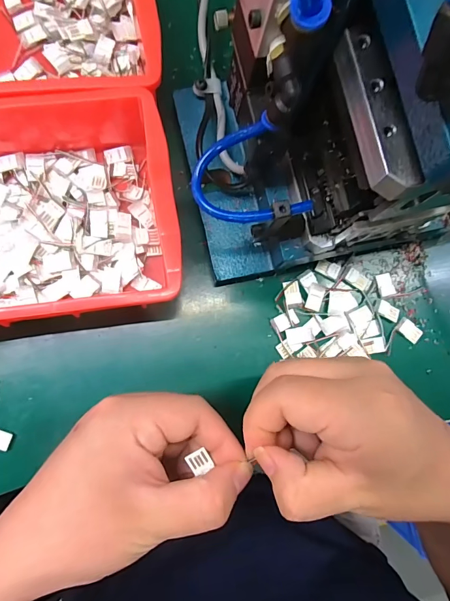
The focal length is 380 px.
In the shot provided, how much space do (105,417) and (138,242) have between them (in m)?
0.13

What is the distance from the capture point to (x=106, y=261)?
0.872 ft

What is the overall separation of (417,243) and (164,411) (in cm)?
24.1

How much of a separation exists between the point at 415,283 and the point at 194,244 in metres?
0.18

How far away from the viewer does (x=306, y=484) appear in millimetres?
169

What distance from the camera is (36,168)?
0.852ft

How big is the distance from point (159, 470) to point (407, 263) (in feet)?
0.80

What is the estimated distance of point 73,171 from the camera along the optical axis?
0.27 meters

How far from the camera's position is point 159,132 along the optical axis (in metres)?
0.23

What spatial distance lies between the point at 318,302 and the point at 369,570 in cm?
23.3

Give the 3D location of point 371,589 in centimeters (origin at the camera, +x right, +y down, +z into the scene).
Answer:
(11.3, 22.4, 29.0)

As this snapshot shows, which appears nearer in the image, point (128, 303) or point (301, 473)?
point (301, 473)

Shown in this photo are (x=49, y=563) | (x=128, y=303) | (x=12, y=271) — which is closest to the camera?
(x=49, y=563)

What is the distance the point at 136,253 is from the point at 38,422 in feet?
0.44

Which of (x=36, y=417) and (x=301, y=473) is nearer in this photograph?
(x=301, y=473)

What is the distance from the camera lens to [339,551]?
1.073 ft

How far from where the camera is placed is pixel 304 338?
0.927 feet

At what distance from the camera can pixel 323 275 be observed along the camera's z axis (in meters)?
0.29

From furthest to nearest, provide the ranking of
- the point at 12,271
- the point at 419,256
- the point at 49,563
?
the point at 419,256 → the point at 12,271 → the point at 49,563

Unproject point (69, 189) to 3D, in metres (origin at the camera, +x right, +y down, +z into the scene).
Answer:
(-0.111, -0.079, 0.269)

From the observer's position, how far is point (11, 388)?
0.848 ft

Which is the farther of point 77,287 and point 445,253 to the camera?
point 445,253

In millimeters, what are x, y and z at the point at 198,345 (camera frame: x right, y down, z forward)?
(-19, 34, 279)
